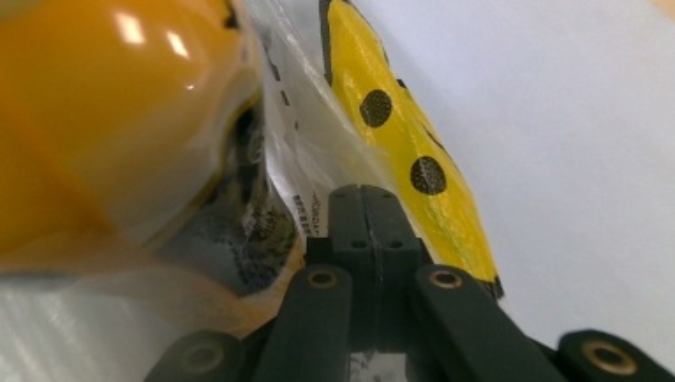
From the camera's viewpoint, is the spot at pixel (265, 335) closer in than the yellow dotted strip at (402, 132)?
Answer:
yes
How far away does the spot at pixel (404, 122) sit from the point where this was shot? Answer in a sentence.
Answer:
From the viewpoint of this photo, the spot at pixel (404, 122) is 13 centimetres away.
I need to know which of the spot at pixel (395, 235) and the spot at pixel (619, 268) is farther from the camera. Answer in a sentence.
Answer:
Between the spot at pixel (619, 268) and the spot at pixel (395, 235), the one that lies farther from the camera is the spot at pixel (619, 268).
